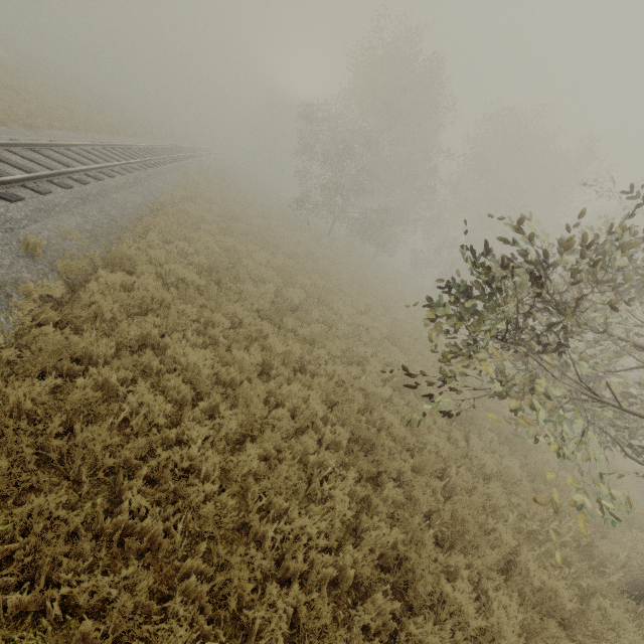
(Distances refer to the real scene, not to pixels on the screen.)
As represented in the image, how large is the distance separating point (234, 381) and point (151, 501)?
9.10ft

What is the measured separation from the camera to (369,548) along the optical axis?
184 inches

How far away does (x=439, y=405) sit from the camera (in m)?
5.28

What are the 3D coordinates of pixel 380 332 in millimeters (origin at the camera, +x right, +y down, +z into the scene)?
(2404, 431, 13148)

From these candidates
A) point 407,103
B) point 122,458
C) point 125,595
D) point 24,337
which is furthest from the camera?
point 407,103

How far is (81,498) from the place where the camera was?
3584 mm

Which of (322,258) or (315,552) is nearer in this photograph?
(315,552)

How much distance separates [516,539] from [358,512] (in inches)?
138

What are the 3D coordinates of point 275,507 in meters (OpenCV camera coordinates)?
(-0.66, 2.61, 4.52)

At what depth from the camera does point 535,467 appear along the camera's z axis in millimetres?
9164

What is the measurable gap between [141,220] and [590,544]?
50.7ft

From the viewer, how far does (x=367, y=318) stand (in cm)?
1408

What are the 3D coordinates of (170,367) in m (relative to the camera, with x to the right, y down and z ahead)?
(-2.76, 0.84, 5.88)

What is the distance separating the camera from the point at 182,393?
534 cm

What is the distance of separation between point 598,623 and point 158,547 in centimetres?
695

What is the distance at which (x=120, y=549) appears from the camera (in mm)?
3312

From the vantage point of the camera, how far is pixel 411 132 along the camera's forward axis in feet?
91.3

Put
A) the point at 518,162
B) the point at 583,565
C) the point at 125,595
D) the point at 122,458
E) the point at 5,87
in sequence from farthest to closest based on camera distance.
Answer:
the point at 518,162 → the point at 5,87 → the point at 583,565 → the point at 122,458 → the point at 125,595

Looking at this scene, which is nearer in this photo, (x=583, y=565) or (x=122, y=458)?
(x=122, y=458)

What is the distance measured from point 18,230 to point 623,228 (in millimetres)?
10345

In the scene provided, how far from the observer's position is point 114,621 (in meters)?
2.80

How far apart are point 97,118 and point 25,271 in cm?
2590
